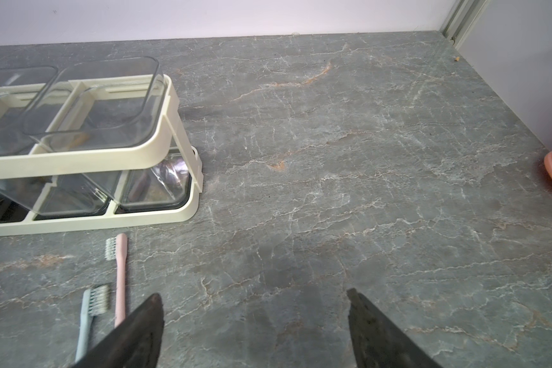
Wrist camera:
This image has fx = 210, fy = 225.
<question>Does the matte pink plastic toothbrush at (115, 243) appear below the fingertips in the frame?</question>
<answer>no</answer>
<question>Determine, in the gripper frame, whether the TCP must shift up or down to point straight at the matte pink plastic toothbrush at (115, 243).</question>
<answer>down</answer>
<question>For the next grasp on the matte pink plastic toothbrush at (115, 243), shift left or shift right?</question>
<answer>left</answer>
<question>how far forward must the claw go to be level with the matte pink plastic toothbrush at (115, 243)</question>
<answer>9.2 cm</answer>
